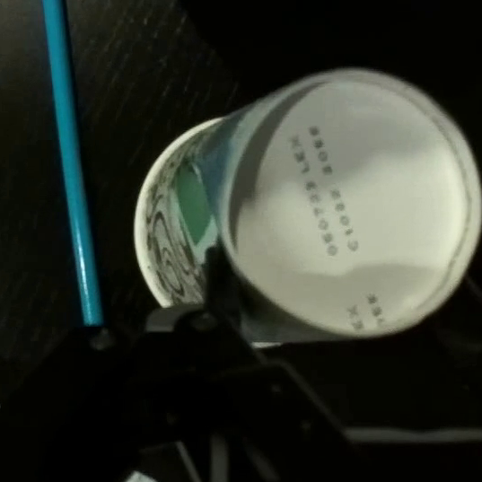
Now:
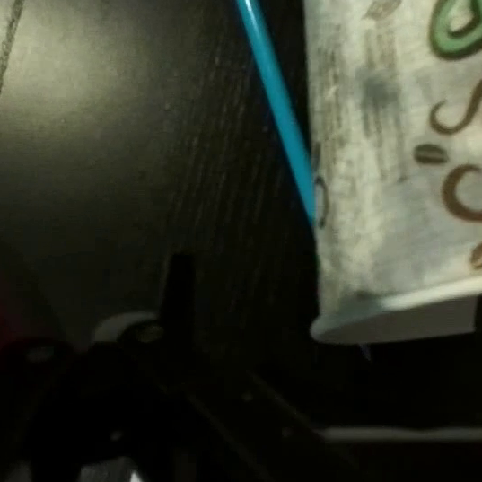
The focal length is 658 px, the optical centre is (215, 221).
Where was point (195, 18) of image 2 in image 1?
[4, 41]
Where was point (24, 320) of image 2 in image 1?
out of view
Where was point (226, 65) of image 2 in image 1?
[26, 92]
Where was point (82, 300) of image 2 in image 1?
out of view
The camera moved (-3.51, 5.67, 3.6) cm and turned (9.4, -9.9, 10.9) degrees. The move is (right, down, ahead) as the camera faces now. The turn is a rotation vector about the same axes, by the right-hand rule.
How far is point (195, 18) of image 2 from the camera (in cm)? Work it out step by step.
In image 1: (4, 41)
Lens distortion: small
Without the rotation = (4, 41) rotated by (-9.4, 9.9, -10.9) degrees = (109, 187)
Parallax in y = 187 - 18 = 169 px
Pixels from centre = 187 - 221 = -34 px
Depth = (focal length * move down - pixels from centre * move ahead) / parallax = (658 * 5.67 - (-34) * 3.6) / 169 = (3730.86 - (-122.4)) / 169 = 3853.26 / 169 = 22.8 cm
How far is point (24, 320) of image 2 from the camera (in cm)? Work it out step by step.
In image 1: out of view, so can't triangulate
Estimated depth ≈ 21.2 cm
